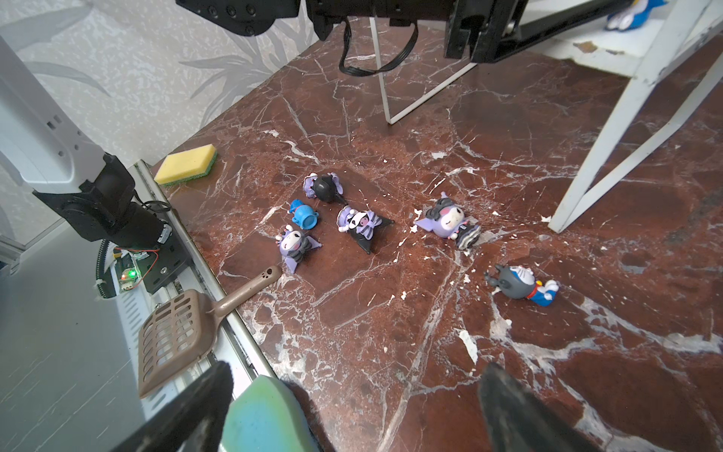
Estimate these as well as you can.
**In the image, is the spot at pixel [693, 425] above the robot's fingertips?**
No.

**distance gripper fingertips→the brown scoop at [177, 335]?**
29.6 centimetres.

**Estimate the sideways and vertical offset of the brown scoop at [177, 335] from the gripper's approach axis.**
Left: 20.2 centimetres / down: 15.1 centimetres.

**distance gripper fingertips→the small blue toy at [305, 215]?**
26.7 centimetres.

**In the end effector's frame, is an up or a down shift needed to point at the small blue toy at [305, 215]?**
Down.

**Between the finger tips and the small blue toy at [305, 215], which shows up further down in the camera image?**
The finger tips.

